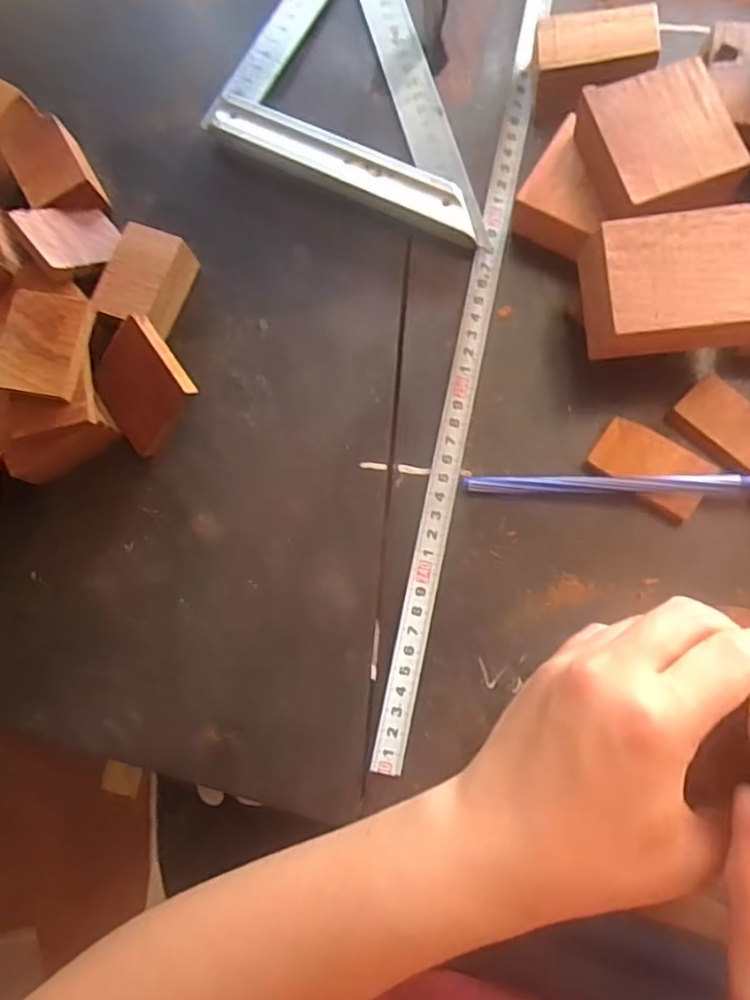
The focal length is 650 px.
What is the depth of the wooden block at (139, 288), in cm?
36.5
